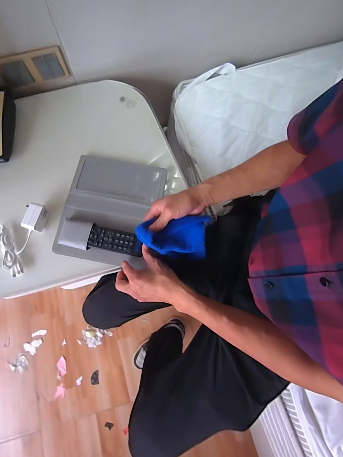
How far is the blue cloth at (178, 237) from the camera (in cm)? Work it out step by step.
Edges: (135, 231), (205, 237)
Physical size ~ 13.9 cm
Size in pixels = sqrt((205 - 135)**2 + (237 - 231)**2) = 70 px
Focal length ~ 210 px
Depth = focal length * physical size / size in pixels = 210 * 13.9 / 70 = 41.7 cm
